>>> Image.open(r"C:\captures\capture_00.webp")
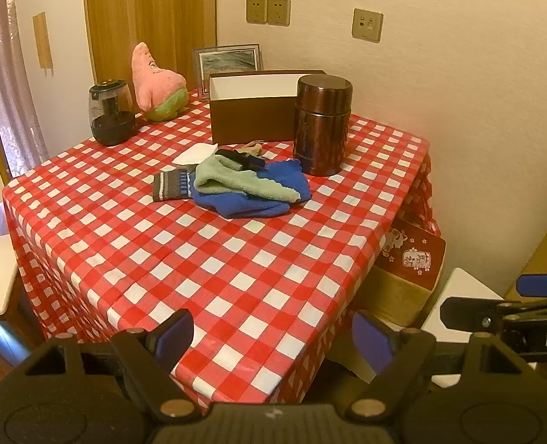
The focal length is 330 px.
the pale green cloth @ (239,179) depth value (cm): 56.2
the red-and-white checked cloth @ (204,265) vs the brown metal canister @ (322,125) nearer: red-and-white checked cloth
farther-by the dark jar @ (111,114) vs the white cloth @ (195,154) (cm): 11.4
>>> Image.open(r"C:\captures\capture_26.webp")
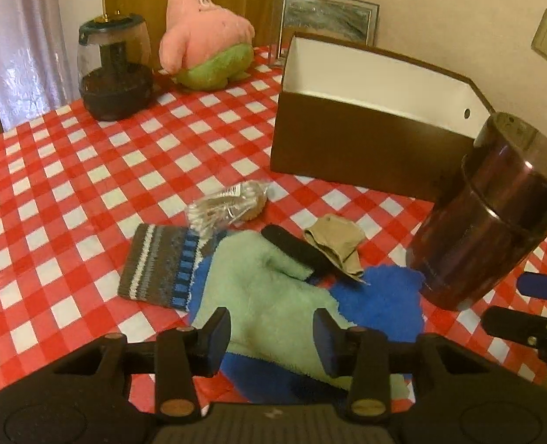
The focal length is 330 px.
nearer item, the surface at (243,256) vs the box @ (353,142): surface at (243,256)
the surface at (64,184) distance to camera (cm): 36.2
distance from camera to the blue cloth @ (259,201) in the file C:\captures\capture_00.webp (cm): 56.1
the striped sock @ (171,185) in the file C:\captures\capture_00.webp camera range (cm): 60.5
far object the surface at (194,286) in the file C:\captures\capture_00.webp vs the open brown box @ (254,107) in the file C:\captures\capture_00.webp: open brown box @ (254,107) in the file C:\captures\capture_00.webp
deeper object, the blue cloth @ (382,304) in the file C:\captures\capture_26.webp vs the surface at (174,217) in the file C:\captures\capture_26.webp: surface at (174,217) in the file C:\captures\capture_26.webp
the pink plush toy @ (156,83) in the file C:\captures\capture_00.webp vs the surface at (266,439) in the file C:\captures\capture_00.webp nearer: surface at (266,439) in the file C:\captures\capture_00.webp
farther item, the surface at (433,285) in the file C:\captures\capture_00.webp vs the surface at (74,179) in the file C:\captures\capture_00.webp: surface at (433,285) in the file C:\captures\capture_00.webp
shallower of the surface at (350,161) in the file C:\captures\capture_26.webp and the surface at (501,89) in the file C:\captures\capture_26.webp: surface at (350,161) in the file C:\captures\capture_26.webp
